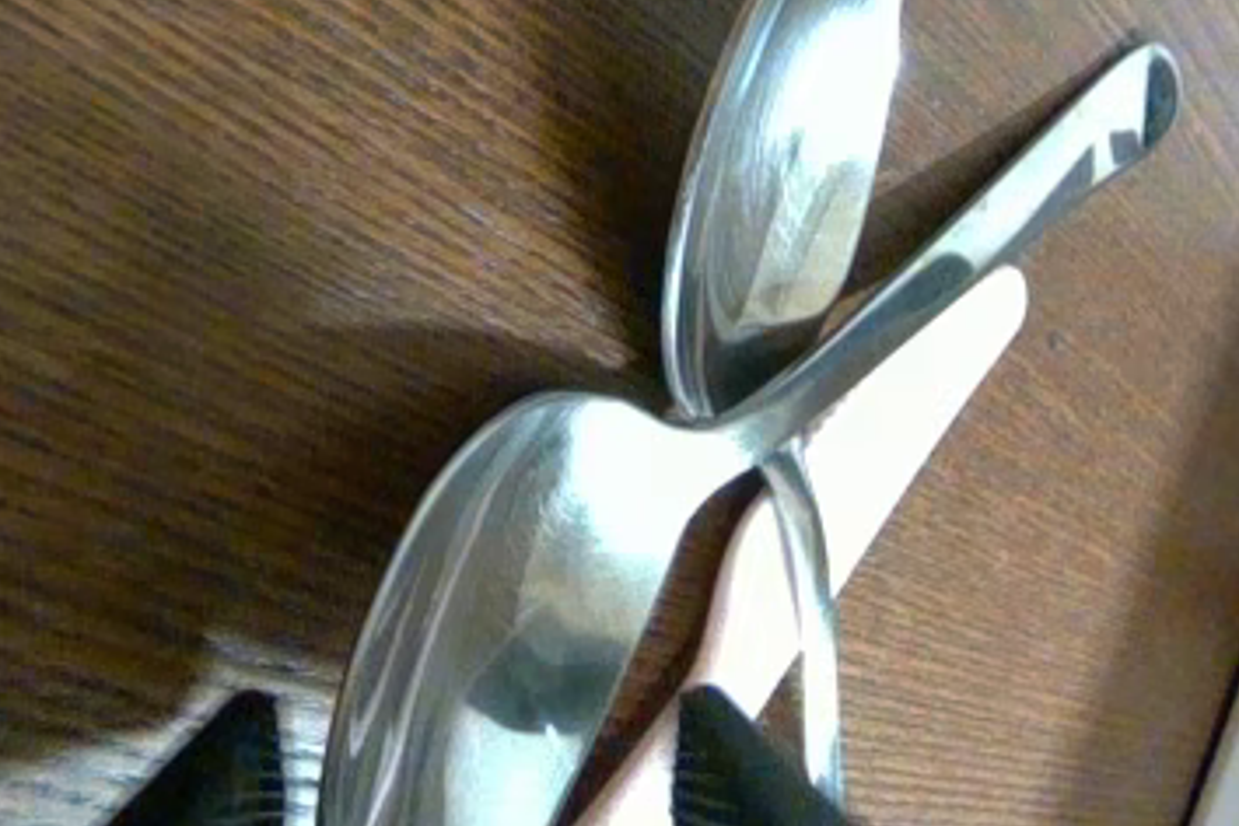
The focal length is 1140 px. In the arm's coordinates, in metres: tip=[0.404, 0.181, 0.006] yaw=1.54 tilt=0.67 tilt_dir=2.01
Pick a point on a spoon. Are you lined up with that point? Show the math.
Spoon: at (509, 610)
Going straight down, the gripper lands at: (454, 732)
Gap right in the image ≈ 0.008 m
Gap up in the image ≈ 0.008 m
Image right, in the arm's axes = (cos(yaw), sin(yaw)) = (cos(1.54), sin(1.54)) = (0.031, 1.000)
Image up, in the arm's axes = (-sin(yaw), cos(yaw)) = (-1.000, 0.031)
Move = gap right × image right + gap up × image up = 0.008 × (0.031, 1.000) + 0.008 × (-1.000, 0.031) = (-0.008, 0.008) m
New position = tip + move = (0.404, 0.181) + (-0.008, 0.008) = (0.396, 0.189) m
Length of the move = √((-0.008)² + 0.008²) = 0.011 m
Lined up (within 0.02 m)? 0.011 < 0.02, so yes
